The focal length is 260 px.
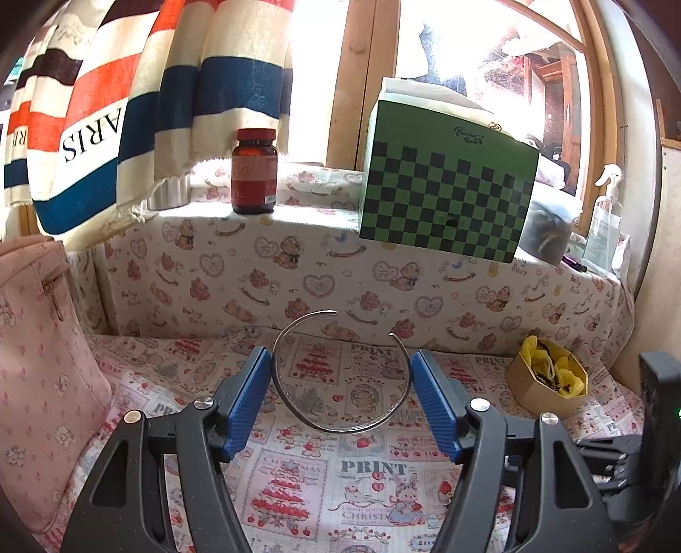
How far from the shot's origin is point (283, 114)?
0.266m

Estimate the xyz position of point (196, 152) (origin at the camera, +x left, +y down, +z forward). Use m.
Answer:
(0.144, -0.133, 0.210)

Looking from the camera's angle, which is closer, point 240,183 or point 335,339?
point 240,183

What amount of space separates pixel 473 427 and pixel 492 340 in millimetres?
304

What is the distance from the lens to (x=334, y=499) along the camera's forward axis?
0.136 m

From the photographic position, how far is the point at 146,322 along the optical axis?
12.76 inches

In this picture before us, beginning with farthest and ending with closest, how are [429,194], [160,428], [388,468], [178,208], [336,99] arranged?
1. [336,99]
2. [178,208]
3. [429,194]
4. [388,468]
5. [160,428]

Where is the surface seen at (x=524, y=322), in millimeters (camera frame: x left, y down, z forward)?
(-259, 53, 296)

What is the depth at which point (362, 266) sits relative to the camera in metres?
0.275

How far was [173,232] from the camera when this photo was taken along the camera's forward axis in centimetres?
26.8

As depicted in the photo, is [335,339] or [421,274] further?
[335,339]

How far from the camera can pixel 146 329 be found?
327mm

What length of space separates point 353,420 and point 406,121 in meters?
0.265

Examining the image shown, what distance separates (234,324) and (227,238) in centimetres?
11.7

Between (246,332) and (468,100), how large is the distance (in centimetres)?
37.8

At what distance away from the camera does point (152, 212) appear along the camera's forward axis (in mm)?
270

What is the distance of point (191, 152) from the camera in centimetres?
20.7
